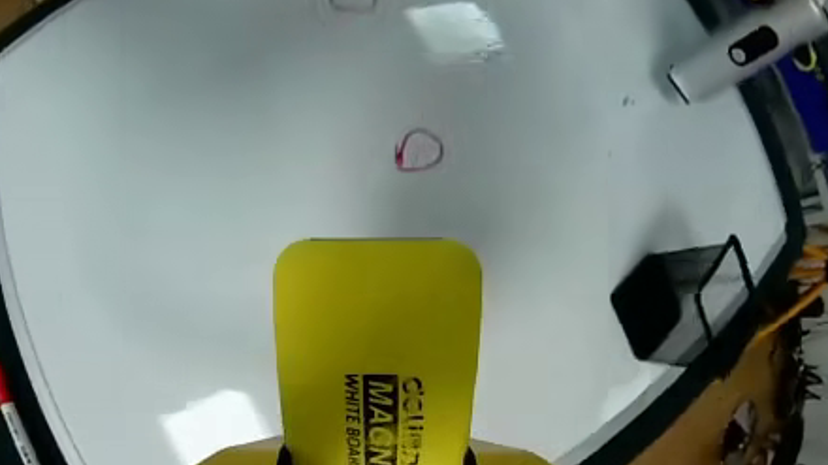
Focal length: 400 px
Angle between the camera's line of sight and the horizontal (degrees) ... 74°
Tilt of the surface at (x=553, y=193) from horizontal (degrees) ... 0°
